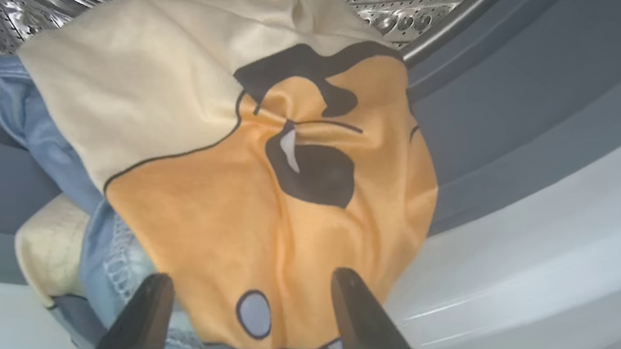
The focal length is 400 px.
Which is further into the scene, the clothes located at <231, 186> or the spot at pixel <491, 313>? It would be the spot at pixel <491, 313>.
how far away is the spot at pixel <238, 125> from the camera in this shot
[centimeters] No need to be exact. Close to 12 cm.
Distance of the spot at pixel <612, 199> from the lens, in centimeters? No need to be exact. Roughly 14 cm from the viewpoint.
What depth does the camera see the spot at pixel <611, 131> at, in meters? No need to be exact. Roughly 0.11 m.
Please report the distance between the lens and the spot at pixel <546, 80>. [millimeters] The depth is 124 mm.
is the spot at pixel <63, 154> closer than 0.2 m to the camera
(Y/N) Y.
